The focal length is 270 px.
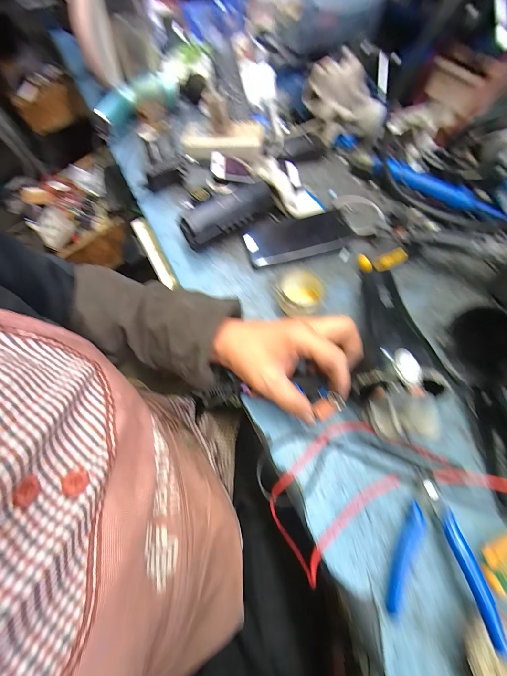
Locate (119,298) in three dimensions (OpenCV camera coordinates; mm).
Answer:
(-156, -46, 313)

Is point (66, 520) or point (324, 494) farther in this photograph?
point (324, 494)

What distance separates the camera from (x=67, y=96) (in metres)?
0.895

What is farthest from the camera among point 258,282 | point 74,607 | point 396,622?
point 258,282

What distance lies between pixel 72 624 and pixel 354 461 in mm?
252

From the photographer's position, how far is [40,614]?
14.4 cm

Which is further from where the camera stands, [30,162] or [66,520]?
[30,162]

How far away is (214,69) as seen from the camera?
0.551 meters

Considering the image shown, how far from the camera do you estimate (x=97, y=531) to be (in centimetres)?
18.5

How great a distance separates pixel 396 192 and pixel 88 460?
0.570 metres

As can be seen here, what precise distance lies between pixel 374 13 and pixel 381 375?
67.2 centimetres

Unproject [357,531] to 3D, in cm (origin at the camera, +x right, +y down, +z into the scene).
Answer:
(10.0, 18.5, 25.8)

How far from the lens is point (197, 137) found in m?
0.533

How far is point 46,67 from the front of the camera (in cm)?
91.1

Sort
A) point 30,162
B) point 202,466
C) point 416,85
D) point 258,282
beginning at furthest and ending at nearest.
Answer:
point 30,162 > point 416,85 > point 258,282 > point 202,466

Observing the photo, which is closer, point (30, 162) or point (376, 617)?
point (376, 617)

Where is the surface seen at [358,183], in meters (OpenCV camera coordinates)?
(0.205, -0.301, 0.524)

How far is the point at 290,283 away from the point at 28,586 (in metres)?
0.357

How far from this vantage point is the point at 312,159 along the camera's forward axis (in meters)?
0.532

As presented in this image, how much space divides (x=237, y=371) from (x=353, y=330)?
0.418 ft

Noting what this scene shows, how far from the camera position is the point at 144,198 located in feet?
1.604

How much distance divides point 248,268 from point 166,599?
1.262 feet

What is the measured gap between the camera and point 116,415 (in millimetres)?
229
